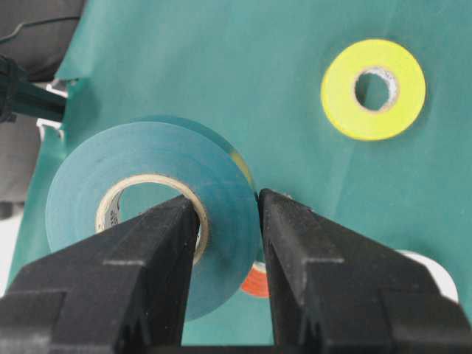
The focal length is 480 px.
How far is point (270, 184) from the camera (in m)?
0.372
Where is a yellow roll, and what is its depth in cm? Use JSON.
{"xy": [382, 58], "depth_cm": 34.5}
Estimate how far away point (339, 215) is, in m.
0.375
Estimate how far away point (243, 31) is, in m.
0.361
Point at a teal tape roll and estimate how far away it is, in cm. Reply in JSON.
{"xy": [175, 153], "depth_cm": 14.1}
